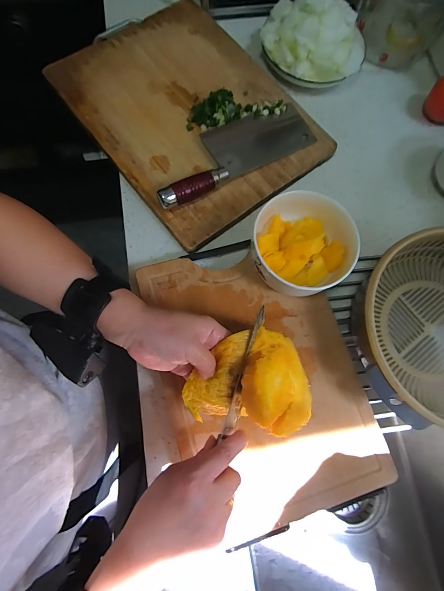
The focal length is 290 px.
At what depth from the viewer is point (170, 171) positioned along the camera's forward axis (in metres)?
0.441

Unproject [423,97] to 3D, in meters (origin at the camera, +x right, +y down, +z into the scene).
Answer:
(0.362, -0.356, 0.526)

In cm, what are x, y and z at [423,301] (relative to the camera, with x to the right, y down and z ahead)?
(27.2, 0.8, 39.7)

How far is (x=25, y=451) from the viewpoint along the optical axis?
210 mm

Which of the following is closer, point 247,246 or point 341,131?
point 247,246

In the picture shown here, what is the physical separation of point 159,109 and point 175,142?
0.071 meters

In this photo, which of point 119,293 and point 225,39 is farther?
point 225,39

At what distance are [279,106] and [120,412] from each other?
2.203 feet

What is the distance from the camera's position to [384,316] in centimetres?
39.1

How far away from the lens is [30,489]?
20.6cm

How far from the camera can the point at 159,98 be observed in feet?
1.565

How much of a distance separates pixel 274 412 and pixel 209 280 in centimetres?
19.7

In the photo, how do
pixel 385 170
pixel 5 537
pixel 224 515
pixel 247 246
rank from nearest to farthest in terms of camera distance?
1. pixel 5 537
2. pixel 224 515
3. pixel 247 246
4. pixel 385 170

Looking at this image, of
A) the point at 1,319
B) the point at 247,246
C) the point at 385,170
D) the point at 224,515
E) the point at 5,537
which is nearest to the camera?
the point at 5,537

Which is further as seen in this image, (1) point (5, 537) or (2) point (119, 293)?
(2) point (119, 293)

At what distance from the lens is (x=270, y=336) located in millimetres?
301

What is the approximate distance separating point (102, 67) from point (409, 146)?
0.536 metres

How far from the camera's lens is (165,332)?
253mm

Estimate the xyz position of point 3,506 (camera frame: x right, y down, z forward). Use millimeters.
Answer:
(-138, 133, 184)

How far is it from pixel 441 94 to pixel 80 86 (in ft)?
1.942

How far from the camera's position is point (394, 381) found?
0.310 metres

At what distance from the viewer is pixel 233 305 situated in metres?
0.387

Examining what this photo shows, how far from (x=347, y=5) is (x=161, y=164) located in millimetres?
387
